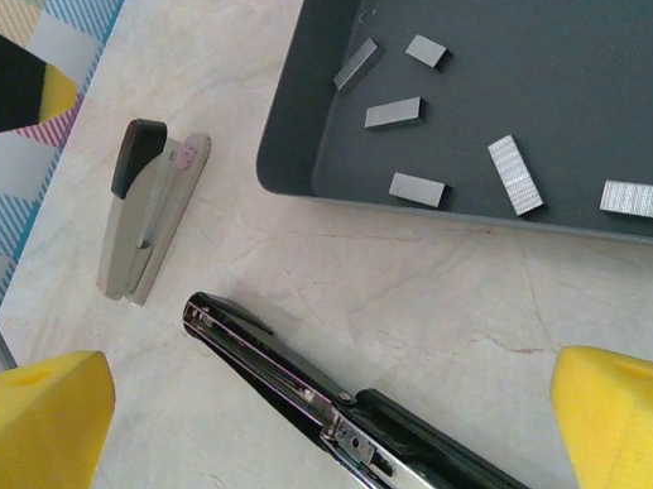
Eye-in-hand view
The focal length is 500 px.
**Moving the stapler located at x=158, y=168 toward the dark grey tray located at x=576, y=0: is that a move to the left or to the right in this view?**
right

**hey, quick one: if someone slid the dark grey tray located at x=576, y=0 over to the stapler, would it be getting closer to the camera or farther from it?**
farther

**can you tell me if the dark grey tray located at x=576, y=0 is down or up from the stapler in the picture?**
up

